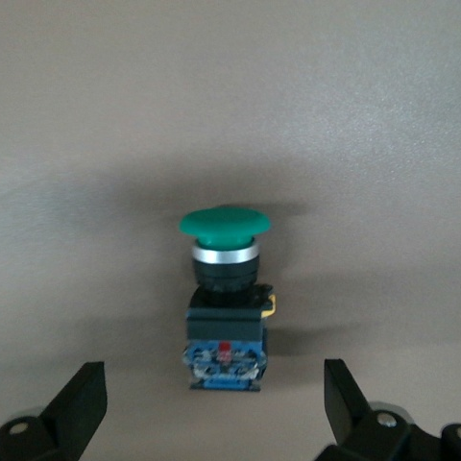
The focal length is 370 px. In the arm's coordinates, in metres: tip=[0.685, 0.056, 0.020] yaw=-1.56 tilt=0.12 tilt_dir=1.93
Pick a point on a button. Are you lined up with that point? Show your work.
Button: at (223, 317)
Where the gripper would land: (215, 367)
Error right in the picture ≈ 0.005 m
Error up in the picture ≈ 0.025 m
Picture right, in the arm's axes = (cos(yaw), sin(yaw)) = (cos(-1.56), sin(-1.56)) = (0.011, -1.000)
Picture up, in the arm's axes = (-sin(yaw), cos(yaw)) = (1.000, 0.011)
Move = error right × picture right + error up × picture up = 0.005 × (0.011, -1.000) + 0.025 × (1.000, 0.011) = (0.025, -0.005) m
New position = tip + move = (0.685, 0.056) + (0.025, -0.005) = (0.710, 0.051) m
Length of the move = √(0.025² + (-0.005)²) = 0.025 m
Lined up (within 0.02 m)? 0.025 ≥ 0.02, so no
